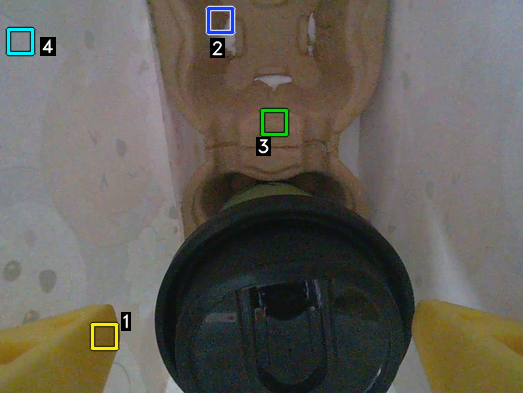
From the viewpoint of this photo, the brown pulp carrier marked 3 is 0.16 m away.
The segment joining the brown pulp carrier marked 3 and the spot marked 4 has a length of 0.11 m.
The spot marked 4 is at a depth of 0.08 m.
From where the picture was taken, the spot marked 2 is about 0.18 m away.
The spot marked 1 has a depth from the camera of 0.09 m.
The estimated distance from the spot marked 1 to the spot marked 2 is 0.16 m.
